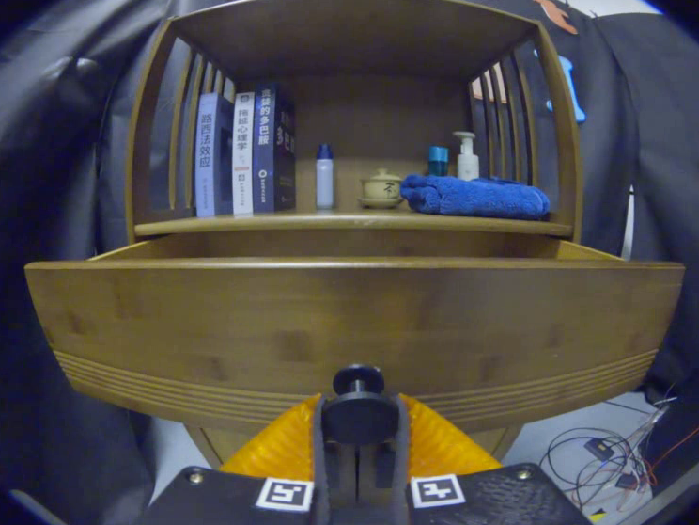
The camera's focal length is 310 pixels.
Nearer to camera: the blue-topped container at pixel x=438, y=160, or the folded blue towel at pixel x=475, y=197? The folded blue towel
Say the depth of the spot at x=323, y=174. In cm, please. 52.4 centimetres
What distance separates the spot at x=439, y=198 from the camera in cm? 35.0 centimetres
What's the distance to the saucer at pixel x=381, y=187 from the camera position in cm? 52.1 centimetres
